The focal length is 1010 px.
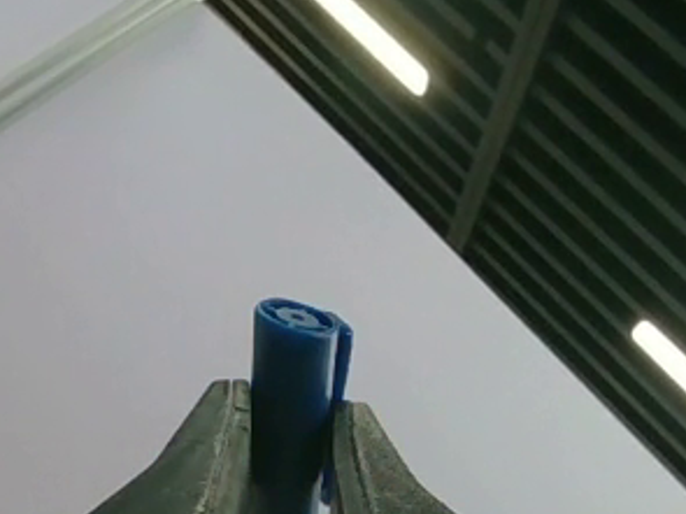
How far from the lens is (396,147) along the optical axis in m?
3.081

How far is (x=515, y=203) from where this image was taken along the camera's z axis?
2.801 meters

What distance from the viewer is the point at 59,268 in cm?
92.7

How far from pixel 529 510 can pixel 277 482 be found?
29.83 inches

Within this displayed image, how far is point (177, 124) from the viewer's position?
99.5 cm

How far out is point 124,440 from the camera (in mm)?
863

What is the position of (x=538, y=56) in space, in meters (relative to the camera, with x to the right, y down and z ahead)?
(0.443, -0.456, 2.338)

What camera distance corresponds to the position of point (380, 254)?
3.111ft

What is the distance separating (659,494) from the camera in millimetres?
867

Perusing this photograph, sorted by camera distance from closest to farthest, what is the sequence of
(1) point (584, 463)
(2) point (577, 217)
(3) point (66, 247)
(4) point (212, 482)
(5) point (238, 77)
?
(4) point (212, 482) < (1) point (584, 463) < (3) point (66, 247) < (5) point (238, 77) < (2) point (577, 217)

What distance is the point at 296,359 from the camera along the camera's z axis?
0.442 ft

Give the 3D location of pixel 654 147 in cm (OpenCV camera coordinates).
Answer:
(67.6, -23.7, 223.2)

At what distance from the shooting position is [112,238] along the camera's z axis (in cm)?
94.2

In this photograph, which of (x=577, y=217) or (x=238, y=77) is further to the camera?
(x=577, y=217)

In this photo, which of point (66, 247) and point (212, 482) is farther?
point (66, 247)

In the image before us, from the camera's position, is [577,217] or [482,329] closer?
[482,329]

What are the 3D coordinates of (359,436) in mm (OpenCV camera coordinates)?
(2, 22, 121)

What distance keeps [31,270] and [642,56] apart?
1.559 meters

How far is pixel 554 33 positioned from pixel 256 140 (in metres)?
1.458

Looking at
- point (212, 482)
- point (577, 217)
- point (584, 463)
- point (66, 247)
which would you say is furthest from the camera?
point (577, 217)

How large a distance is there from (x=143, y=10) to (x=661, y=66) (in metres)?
1.376

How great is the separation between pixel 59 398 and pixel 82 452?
0.177 ft

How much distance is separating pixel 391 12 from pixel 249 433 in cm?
269.2
